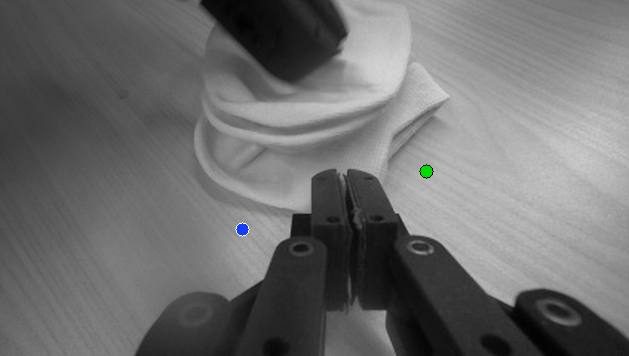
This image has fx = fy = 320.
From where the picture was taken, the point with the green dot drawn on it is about 12.4 cm away.
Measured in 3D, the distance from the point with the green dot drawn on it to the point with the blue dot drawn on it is 7.2 cm.
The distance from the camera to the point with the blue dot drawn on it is 11.4 cm.
